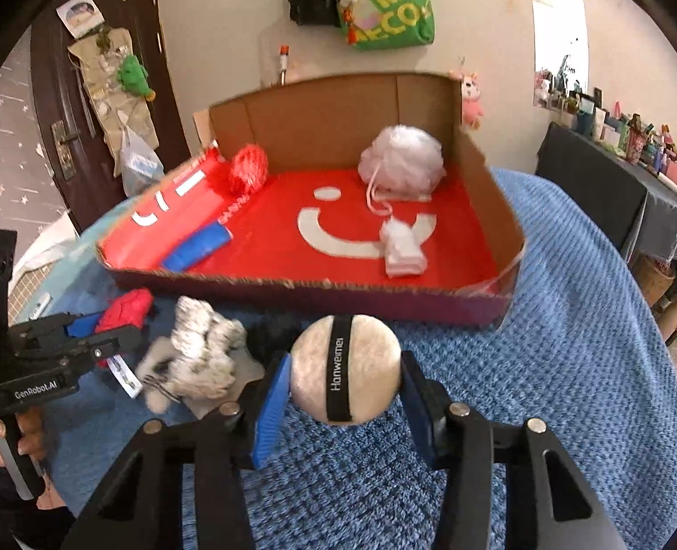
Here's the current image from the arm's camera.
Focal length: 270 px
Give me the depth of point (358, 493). around 9.5 cm
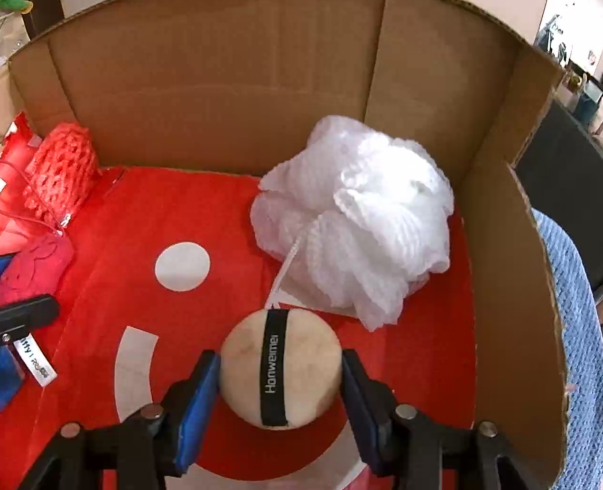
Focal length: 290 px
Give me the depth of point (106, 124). around 16.3 cm
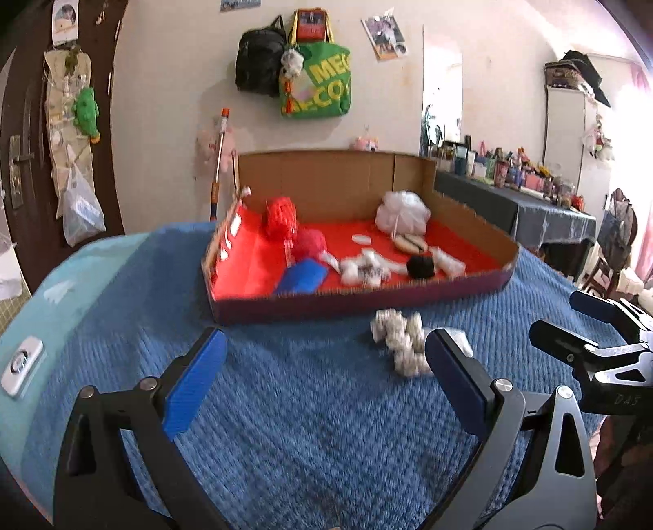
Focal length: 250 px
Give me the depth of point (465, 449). around 11.4 cm
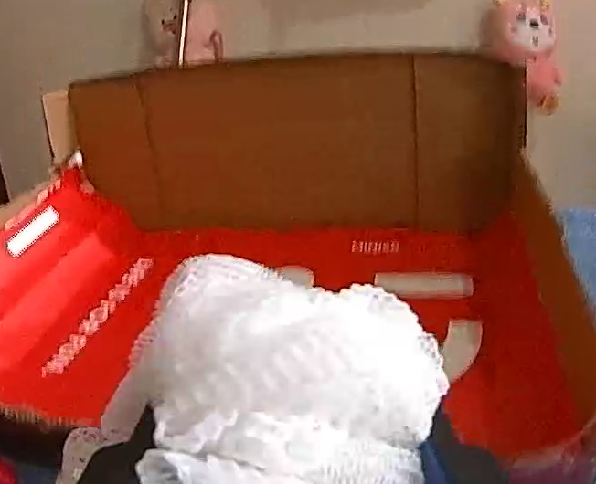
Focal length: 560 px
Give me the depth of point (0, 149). around 145.1 cm
